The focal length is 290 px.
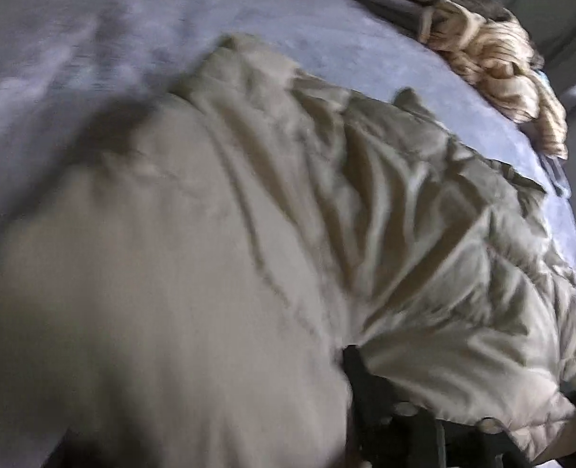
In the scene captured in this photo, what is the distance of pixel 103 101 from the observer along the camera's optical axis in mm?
197

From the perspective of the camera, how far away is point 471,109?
45.2 centimetres

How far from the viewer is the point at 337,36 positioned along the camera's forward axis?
1.208ft

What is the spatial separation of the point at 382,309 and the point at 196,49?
300 mm

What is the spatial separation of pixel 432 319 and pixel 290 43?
346 mm

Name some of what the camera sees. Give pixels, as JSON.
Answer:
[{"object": "lavender bed cover", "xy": [24, 97]}, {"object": "large beige puffer jacket", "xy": [284, 239]}]

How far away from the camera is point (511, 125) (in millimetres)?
548

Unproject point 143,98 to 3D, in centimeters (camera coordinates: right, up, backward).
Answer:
(-12.1, 12.1, -21.2)

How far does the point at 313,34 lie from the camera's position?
347 mm

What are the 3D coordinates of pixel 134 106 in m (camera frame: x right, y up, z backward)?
(-0.125, 0.111, -0.205)

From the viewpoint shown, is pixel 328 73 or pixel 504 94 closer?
pixel 328 73

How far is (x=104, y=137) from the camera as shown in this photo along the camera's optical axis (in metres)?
0.185

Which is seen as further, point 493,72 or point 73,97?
point 493,72

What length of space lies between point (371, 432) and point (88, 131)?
253 mm

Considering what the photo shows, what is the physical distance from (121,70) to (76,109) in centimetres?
6.3

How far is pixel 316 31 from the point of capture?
35.5 centimetres

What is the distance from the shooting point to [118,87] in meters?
0.208
